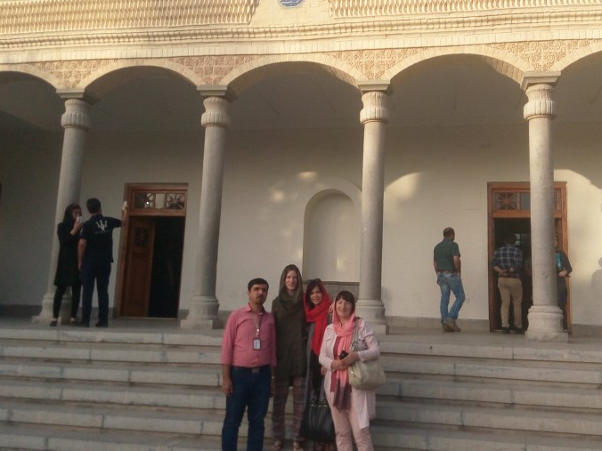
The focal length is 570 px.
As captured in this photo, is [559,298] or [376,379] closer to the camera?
[376,379]

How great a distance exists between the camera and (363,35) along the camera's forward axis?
7.34 m

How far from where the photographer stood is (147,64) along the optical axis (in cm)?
788

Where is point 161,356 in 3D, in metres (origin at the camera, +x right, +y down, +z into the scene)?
(-1.41, 1.32, 5.81)

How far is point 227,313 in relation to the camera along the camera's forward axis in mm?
10093

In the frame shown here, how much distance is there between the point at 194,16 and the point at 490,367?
19.3ft

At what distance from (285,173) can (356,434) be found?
22.6 feet

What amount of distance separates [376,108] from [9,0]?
542 centimetres

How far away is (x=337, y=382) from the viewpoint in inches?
152

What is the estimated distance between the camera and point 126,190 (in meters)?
10.9

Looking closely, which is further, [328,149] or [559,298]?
[328,149]

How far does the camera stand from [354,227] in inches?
390

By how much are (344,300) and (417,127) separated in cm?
654

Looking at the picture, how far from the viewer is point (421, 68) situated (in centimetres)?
731

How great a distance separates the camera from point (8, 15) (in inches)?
326

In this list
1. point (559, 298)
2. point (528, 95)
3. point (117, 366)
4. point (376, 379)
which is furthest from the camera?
point (559, 298)

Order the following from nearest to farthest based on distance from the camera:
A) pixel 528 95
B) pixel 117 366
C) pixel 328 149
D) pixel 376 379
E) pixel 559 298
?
pixel 376 379
pixel 117 366
pixel 528 95
pixel 559 298
pixel 328 149

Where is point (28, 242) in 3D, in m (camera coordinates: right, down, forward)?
(-5.17, 0.32, 11.05)

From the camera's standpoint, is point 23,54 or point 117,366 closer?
point 117,366

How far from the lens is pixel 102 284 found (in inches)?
276

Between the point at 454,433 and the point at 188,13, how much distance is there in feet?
20.6

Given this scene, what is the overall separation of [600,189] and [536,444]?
241 inches

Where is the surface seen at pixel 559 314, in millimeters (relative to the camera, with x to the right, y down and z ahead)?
(2921, 1006, 6287)
